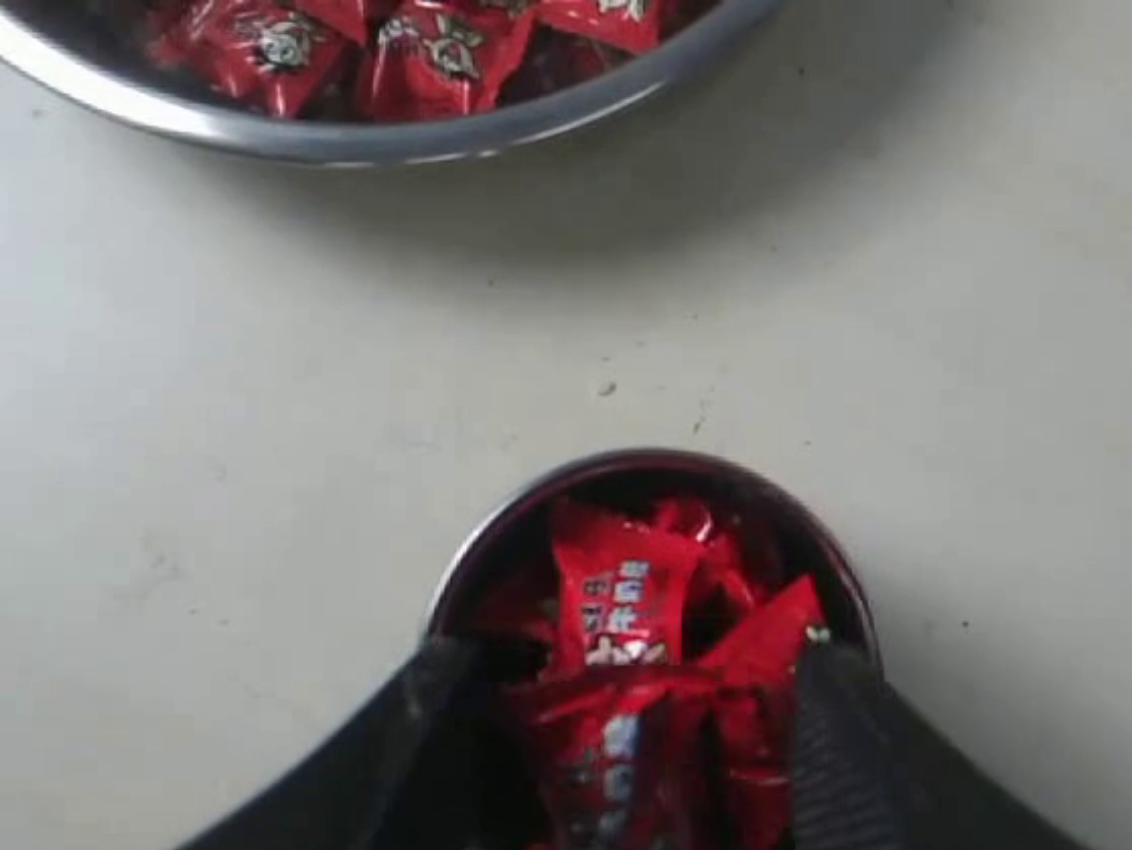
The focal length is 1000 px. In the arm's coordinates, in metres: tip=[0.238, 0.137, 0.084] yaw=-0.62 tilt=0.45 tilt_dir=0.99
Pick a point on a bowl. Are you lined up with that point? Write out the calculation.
Bowl: at (61, 45)
Going straight down, the gripper lands at: (644, 629)
Error right in the image ≈ -0.109 m
Error up in the image ≈ 0.109 m
Image right, in the arm's axes = (cos(yaw), sin(yaw)) = (cos(-0.62), sin(-0.62)) = (0.814, -0.581)
Image up, in the arm's axes = (-sin(yaw), cos(yaw)) = (0.581, 0.814)
Move = error right * image right + error up * image up = -0.109 * (0.814, -0.581) + 0.109 * (0.581, 0.814) = (-0.025, 0.152) m
New position = tip + move = (0.238, 0.137) + (-0.025, 0.152) = (0.213, 0.289) m
Length of the move = sqrt((-0.025)^2 + 0.152^2) = 0.154 m
Lined up (within 0.02 m)? 0.154 >= 0.02, so no
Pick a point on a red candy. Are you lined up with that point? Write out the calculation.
Red candy: at (439, 61)
Going straight down, the gripper lands at: (644, 629)
Error right in the image ≈ -0.044 m
Error up in the image ≈ 0.116 m
Image right, in the arm's axes = (cos(yaw), sin(yaw)) = (cos(-0.62), sin(-0.62)) = (0.814, -0.581)
Image up, in the arm's axes = (-sin(yaw), cos(yaw)) = (0.581, 0.814)
Move = error right * image right + error up * image up = -0.044 * (0.814, -0.581) + 0.116 * (0.581, 0.814) = (0.032, 0.120) m
New position = tip + move = (0.238, 0.137) + (0.032, 0.120) = (0.270, 0.257) m
Length of the move = sqrt(0.032^2 + 0.120^2) = 0.124 m
Lined up (within 0.02 m)? 0.124 >= 0.02, so no
